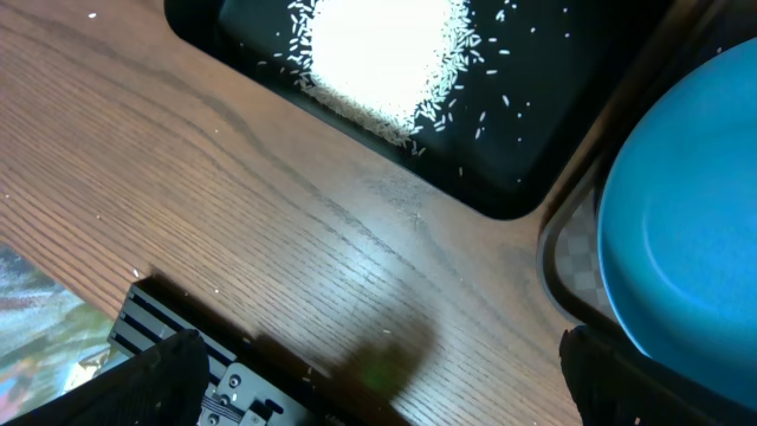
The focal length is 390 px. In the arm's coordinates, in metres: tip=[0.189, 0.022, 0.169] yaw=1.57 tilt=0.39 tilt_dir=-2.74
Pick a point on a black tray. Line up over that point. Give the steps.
Black tray: pixel (561, 71)
Going straight down, the gripper lands at: (422, 237)
Offset right in the image ≈ 0.087 m
Offset up in the image ≈ 0.110 m
Image right, in the arm's axes = (cos(yaw), sin(yaw)) = (cos(1.57), sin(1.57)) = (0.001, 1.000)
Image up, in the arm's axes = (-sin(yaw), cos(yaw)) = (-1.000, 0.001)
Move = offset right · image right + offset up · image up = 0.087 · (0.001, 1.000) + 0.110 · (-1.000, 0.001) = (-0.110, 0.087) m
New position = tip + move = (0.189, 0.022) + (-0.110, 0.087) = (0.079, 0.109) m
Length of the move = √((-0.110)² + 0.087²) = 0.140 m
Lined up before moving (within 0.02 m)? 0.140 ≥ 0.02, so no
